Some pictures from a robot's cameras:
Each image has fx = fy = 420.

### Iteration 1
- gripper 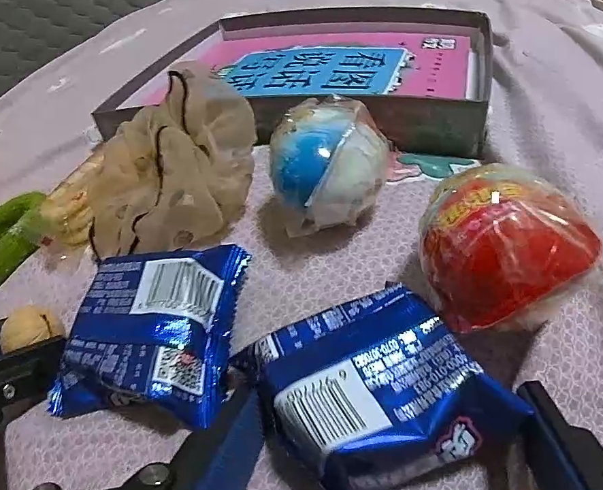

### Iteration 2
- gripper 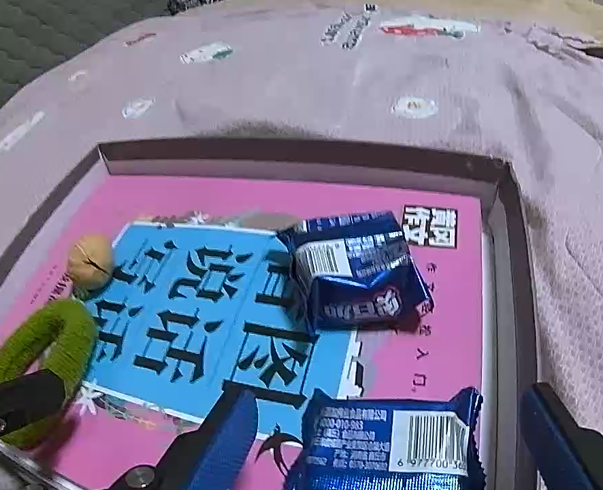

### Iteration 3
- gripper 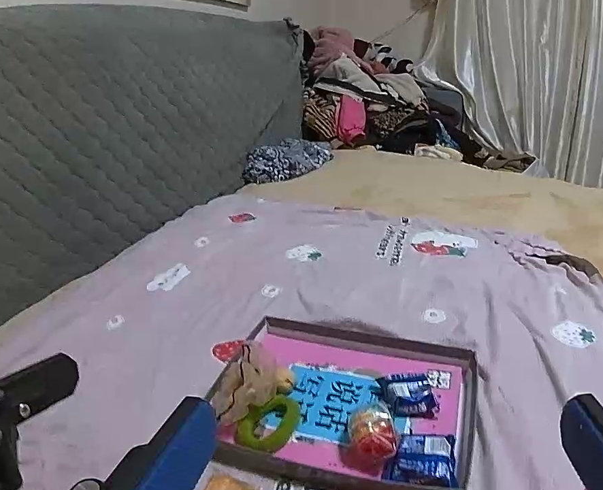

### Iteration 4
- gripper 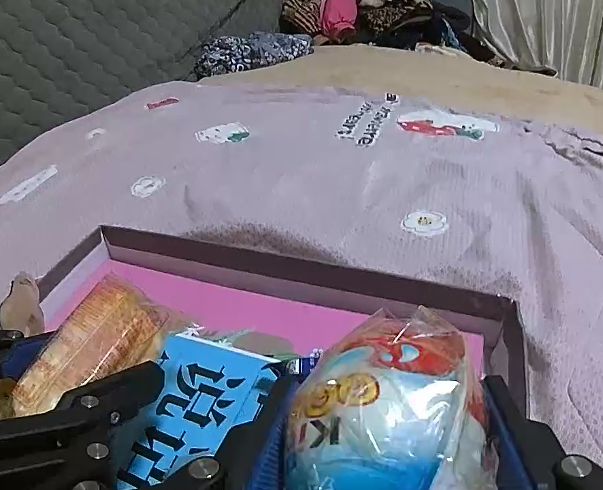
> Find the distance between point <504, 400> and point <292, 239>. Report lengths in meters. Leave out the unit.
0.228
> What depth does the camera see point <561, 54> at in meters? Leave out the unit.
1.843
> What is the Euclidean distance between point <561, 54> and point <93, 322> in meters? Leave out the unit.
2.517
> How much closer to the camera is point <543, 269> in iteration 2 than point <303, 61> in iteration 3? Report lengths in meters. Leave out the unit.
1.695
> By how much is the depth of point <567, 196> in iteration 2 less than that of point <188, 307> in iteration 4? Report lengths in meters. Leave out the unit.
0.044
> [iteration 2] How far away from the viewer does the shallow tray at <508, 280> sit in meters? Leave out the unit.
0.182
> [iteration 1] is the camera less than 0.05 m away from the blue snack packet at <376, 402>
Nope
